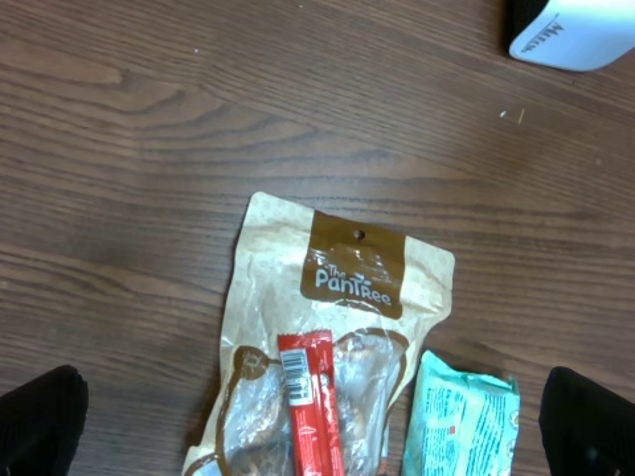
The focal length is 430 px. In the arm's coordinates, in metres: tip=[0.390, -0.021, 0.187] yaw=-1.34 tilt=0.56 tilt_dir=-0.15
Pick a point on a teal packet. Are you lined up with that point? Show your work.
Teal packet: pixel (463, 421)
Going straight down, the gripper lands at: (241, 310)
Gap right in the picture ≈ 0.028 m
Gap up in the picture ≈ -0.003 m
Picture right, in the arm's axes = (cos(yaw), sin(yaw)) = (cos(-1.34), sin(-1.34)) = (0.229, -0.973)
Picture up, in the arm's axes = (-sin(yaw), cos(yaw)) = (0.973, 0.229)
Move = gap right × picture right + gap up × picture up = 0.028 × (0.229, -0.973) + (-0.003) × (0.973, 0.229) = (0.003, -0.028) m
Goal = tip + move = (0.390, -0.021) + (0.003, -0.028) = (0.393, -0.049) m
Length of the move = √(0.003² + (-0.028)²) = 0.028 m
Lined up (within 0.02 m)? 0.028 ≥ 0.02, so no
